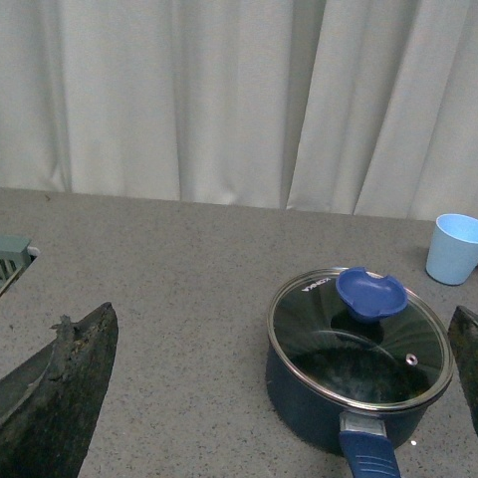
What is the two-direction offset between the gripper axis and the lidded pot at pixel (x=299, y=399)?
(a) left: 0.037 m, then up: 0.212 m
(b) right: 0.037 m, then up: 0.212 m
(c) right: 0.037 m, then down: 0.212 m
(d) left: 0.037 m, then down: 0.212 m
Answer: c
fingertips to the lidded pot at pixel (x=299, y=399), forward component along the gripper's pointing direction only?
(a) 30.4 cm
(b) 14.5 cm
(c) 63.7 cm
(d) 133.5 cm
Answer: b
